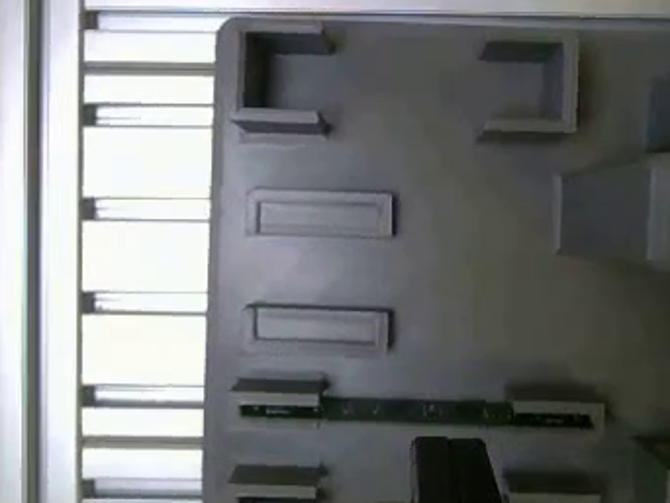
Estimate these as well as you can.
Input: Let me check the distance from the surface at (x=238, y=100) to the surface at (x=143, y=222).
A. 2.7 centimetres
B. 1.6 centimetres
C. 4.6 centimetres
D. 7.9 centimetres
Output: D
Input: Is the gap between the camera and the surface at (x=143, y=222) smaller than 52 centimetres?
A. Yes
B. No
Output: A
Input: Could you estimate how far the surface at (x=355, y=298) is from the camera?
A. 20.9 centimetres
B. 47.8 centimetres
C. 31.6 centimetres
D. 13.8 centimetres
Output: C
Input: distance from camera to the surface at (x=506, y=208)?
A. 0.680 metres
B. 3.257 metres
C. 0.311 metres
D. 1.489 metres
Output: C
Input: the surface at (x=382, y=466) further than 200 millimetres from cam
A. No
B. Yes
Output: B
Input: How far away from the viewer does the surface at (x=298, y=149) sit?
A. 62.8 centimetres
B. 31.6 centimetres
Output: B
